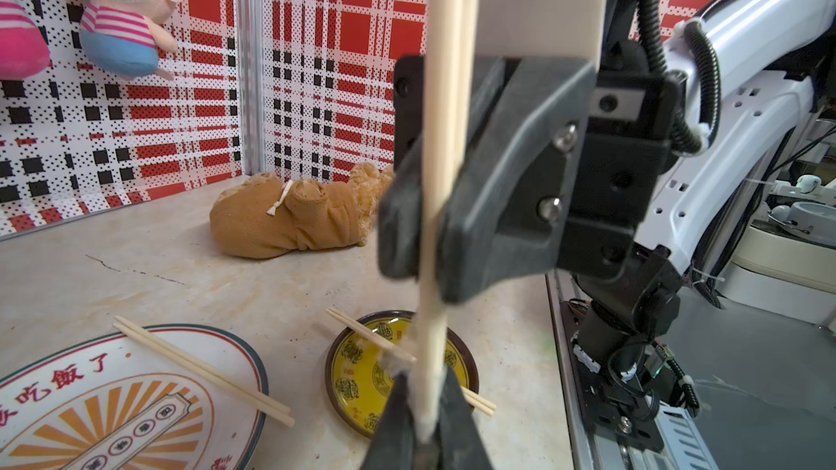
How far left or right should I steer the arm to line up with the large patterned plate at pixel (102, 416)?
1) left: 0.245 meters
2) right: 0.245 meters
1) left: 0.245 meters
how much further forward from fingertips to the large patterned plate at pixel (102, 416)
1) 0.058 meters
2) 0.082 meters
2) 0.082 meters
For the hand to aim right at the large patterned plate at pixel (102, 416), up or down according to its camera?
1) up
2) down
2) down
